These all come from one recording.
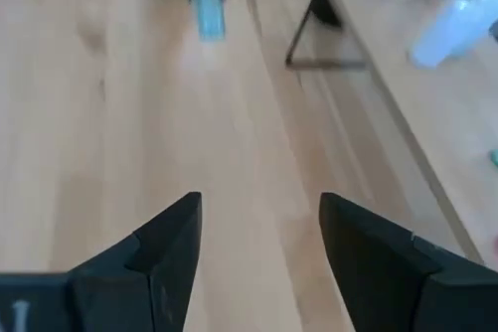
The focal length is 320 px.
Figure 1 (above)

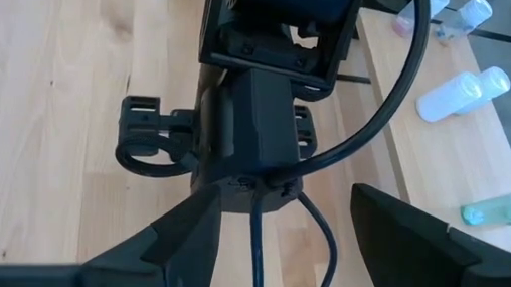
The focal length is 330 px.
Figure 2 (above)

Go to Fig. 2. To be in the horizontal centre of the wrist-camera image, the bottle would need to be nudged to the left.
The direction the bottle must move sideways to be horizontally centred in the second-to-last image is left.
